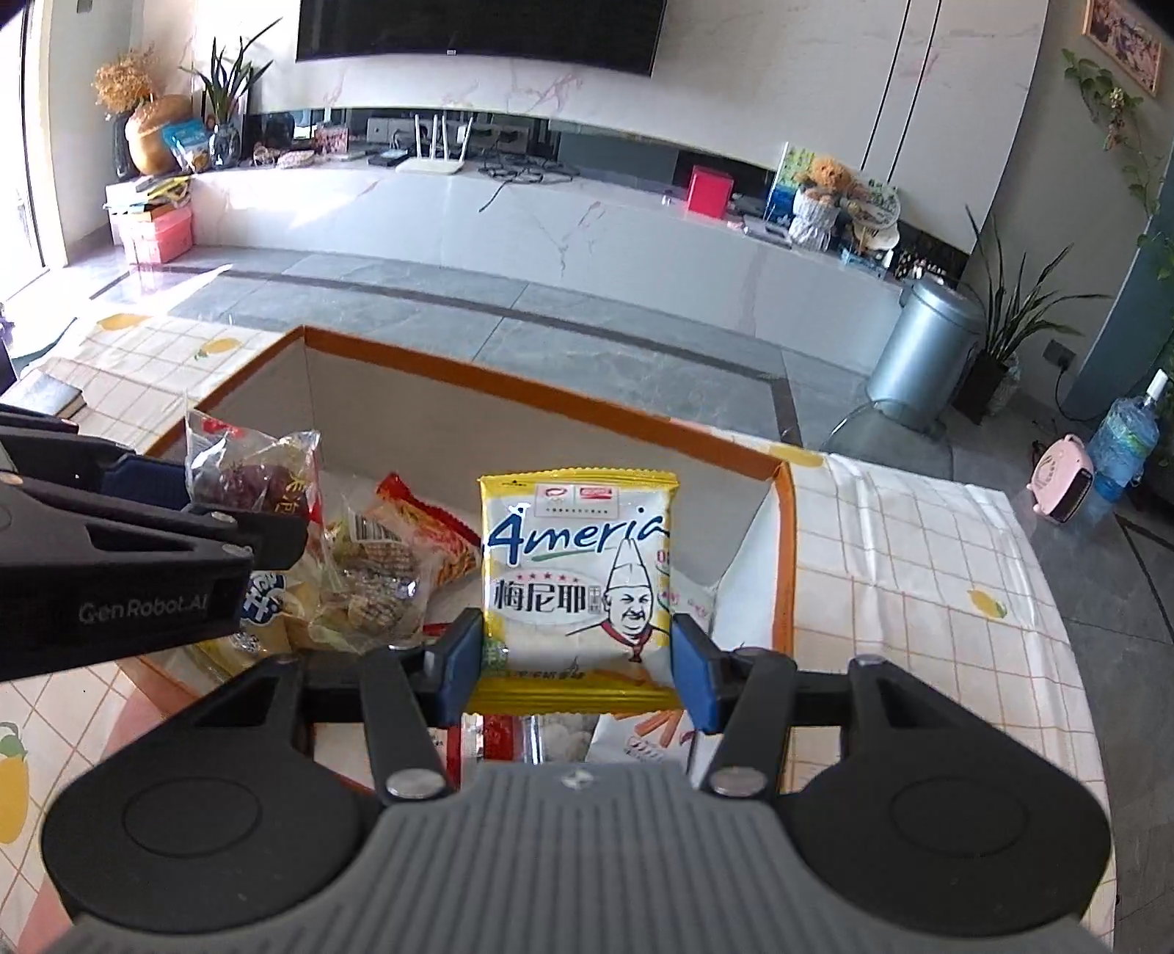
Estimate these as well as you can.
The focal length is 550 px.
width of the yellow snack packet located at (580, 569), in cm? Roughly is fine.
Best guess: 5 cm.

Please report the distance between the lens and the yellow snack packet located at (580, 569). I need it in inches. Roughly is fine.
Looks like 5 in.

